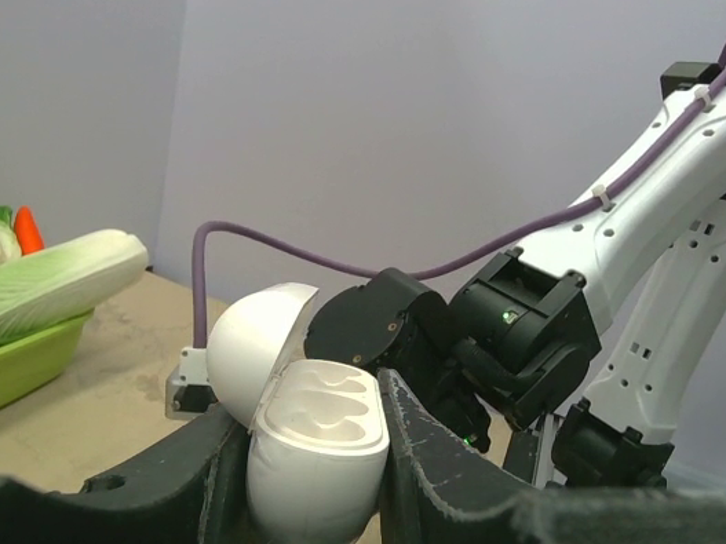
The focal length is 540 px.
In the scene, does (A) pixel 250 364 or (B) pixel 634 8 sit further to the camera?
(B) pixel 634 8

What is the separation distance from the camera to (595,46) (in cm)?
67.6

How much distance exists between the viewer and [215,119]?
908mm

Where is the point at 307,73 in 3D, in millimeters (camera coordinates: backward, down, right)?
(-829, -301, -84)

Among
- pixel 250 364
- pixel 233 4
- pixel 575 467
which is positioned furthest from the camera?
pixel 233 4

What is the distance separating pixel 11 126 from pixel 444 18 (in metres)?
0.58

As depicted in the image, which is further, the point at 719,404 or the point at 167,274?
the point at 167,274

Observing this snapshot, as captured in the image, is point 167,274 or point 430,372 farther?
point 167,274

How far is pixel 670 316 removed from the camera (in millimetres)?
412

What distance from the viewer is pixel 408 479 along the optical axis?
0.08 metres

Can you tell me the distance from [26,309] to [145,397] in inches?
6.17

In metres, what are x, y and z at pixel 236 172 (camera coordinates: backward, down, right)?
(-0.908, -0.166, -0.213)

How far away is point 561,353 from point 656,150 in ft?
0.49

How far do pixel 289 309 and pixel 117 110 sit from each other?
0.86m

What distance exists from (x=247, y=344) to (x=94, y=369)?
596 millimetres

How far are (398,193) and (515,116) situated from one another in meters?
0.19

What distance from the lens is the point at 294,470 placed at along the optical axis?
0.09 m

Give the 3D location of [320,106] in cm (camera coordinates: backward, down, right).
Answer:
(-83.1, -25.2, -6.5)

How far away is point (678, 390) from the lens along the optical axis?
0.42m

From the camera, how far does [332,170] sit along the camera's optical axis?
839mm

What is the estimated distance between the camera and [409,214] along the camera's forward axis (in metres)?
0.80

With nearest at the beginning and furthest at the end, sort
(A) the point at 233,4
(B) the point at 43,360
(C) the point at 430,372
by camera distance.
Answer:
(C) the point at 430,372
(B) the point at 43,360
(A) the point at 233,4

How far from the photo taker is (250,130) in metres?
0.89
